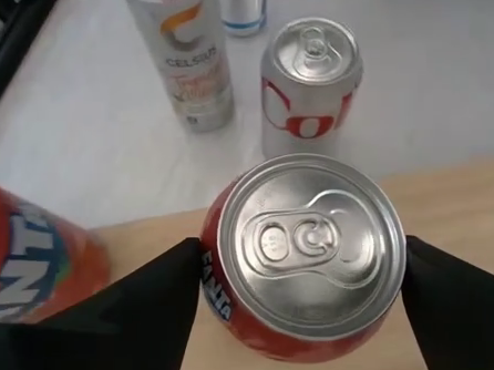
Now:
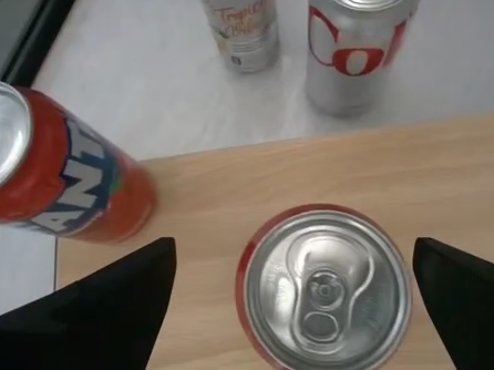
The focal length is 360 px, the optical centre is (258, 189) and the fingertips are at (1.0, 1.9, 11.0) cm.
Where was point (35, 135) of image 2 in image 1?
out of view
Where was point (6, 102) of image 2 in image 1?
out of view
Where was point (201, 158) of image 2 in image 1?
[154, 225]
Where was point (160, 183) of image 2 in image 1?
[113, 252]
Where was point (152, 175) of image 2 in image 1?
[105, 244]
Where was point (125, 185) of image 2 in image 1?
[74, 267]
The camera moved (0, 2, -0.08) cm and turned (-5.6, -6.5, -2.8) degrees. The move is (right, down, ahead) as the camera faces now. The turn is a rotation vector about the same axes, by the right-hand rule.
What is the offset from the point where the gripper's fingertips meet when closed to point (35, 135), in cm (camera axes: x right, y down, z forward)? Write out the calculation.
Same point in image 1: out of view, so can't triangulate
Depth ≈ 15.1 cm
Right of the camera ≈ -9.5 cm
Down from the camera ≈ -2.3 cm
Offset = (right, down, depth) - fingertips = (-9.5, -2.3, 15.1) - (1.0, 1.9, 11.0) = (-10.5, -4.2, 4.1) cm
Between the fingers? no
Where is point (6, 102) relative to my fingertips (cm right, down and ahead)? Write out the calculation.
Same point in image 1: out of view, so can't triangulate
Depth ≈ 15.3 cm
Right of the camera ≈ -10.9 cm
Down from the camera ≈ -3.8 cm
Offset = (right, down, depth) - fingertips = (-10.9, -3.8, 15.3) - (1.0, 1.9, 11.0) = (-11.9, -5.7, 4.3) cm
Between the fingers? no
